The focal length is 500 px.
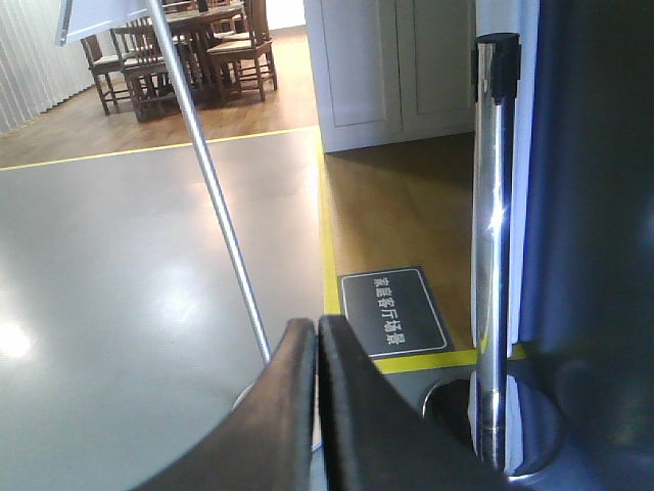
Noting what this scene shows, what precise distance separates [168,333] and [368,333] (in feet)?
2.134

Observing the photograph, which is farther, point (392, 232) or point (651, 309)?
point (392, 232)

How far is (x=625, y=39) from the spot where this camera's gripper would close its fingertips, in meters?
0.793

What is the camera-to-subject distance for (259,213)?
2.366 metres

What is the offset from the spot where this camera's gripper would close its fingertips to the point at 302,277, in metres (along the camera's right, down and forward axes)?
(-0.050, 0.170, 1.701)

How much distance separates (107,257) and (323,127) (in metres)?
1.408

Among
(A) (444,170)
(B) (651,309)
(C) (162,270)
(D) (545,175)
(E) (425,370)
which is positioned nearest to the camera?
(B) (651,309)

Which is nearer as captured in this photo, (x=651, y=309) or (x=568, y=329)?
(x=651, y=309)

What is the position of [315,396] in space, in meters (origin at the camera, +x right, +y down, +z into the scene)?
(0.000, 0.034, 0.098)

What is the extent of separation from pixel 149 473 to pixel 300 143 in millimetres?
2295

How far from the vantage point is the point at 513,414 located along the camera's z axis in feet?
3.585

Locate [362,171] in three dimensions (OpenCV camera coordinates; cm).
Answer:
(24.0, -27.0, 265.1)

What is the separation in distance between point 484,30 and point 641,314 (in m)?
0.589

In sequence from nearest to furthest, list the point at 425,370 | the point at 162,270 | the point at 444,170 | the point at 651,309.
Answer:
the point at 651,309, the point at 425,370, the point at 162,270, the point at 444,170

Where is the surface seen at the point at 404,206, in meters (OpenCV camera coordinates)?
(0.390, -0.073, 2.242)

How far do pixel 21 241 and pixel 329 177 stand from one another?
60.95 inches

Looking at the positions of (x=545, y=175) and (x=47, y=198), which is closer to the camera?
(x=545, y=175)

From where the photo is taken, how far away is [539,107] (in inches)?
37.49

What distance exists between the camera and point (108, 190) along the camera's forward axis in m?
2.942

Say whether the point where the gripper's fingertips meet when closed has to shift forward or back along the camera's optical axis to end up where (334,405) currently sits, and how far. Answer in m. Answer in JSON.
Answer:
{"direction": "back", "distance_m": 0.036}

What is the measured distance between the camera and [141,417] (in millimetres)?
1333

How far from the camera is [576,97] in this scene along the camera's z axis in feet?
2.841

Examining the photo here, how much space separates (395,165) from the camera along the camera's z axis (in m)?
2.665

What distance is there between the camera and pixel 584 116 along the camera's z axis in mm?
852

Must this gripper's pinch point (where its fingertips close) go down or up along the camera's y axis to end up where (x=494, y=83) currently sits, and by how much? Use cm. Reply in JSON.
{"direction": "up", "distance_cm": 25.3}

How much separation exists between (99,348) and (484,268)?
1261 millimetres

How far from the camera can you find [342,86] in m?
2.851
